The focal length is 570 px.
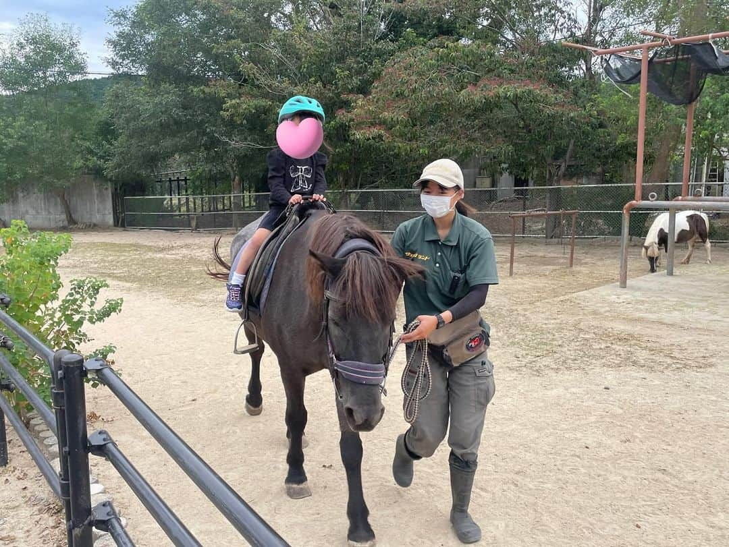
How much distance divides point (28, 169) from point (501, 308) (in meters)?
20.6

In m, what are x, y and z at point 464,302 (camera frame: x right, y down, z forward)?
(0.43, 0.13, 2.46)

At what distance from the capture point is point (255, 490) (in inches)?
122

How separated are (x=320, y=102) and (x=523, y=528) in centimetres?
1445

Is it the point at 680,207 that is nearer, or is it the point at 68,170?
the point at 680,207

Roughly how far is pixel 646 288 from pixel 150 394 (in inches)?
285

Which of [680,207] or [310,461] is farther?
[680,207]

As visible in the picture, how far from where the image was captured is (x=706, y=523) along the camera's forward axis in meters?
2.70

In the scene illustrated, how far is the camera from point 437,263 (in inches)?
102

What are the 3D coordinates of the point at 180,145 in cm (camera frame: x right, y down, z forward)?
(-606, -423, 1881)

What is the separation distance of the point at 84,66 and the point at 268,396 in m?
22.6

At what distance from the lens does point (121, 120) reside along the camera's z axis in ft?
64.4

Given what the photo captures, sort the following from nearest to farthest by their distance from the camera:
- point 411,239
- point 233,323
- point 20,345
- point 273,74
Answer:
point 411,239 < point 20,345 < point 233,323 < point 273,74

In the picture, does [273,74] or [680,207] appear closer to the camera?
[680,207]

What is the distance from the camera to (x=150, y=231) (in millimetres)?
21953

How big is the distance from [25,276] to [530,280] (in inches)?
301

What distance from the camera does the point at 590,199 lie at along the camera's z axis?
13320 mm

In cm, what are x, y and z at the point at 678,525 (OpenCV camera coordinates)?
(148, 119, 270)

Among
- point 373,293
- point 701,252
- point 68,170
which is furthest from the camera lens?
point 68,170

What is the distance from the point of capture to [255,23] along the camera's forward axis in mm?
17703

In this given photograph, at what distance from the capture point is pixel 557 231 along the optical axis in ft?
47.6

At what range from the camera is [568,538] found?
8.55ft

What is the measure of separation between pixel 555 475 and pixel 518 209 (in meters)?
11.7
